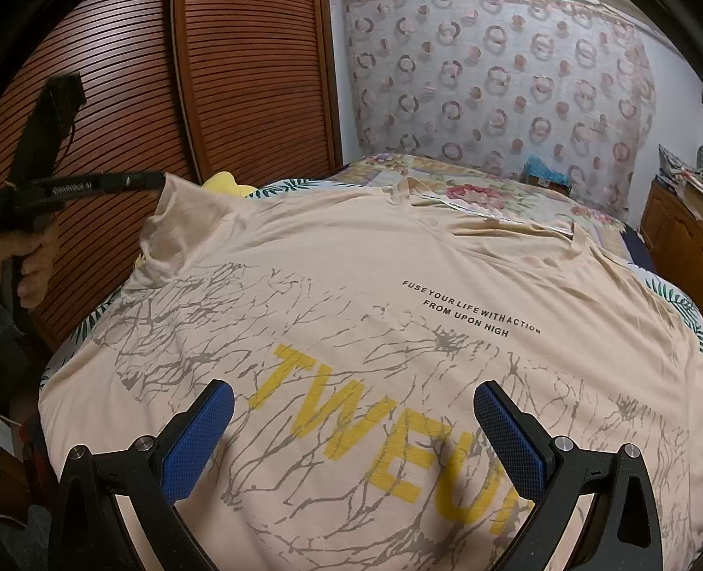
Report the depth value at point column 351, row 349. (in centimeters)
around 18.4 centimeters

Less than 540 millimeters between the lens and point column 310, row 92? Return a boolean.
false

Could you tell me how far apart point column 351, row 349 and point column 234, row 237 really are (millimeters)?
around 228 millimeters

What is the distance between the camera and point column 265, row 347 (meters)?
around 0.191 meters

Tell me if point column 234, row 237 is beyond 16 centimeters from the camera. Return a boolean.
true

